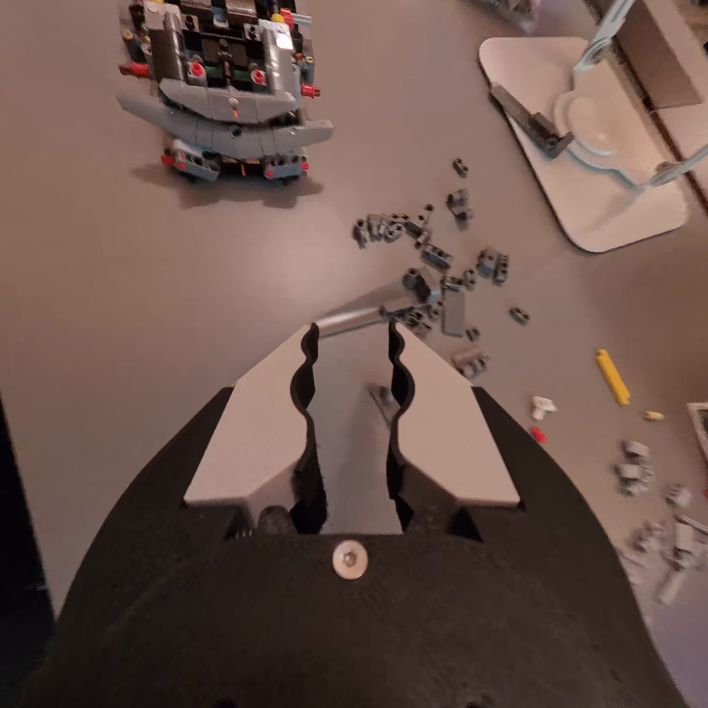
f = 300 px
**Question:** How far is the yellow axle at (612, 377) from me, looking through this camera in mm?
**Answer:** 226 millimetres.

**Question:** how far the long grey tapered panel at (364, 310) from the yellow axle at (612, 377)
Report lengths in mm.
**Answer:** 197 millimetres.

**Question:** Please verify whether the lens is less than 390 millimetres from the long grey tapered panel at (364, 310).
**Answer:** Yes.

**Question:** depth check: the spot at pixel (543, 436) vs the spot at pixel (550, 299), which is farther
**Answer:** The spot at pixel (550, 299).

**Question:** the depth at the spot at pixel (522, 136) in mm?
**Answer:** 261 millimetres.

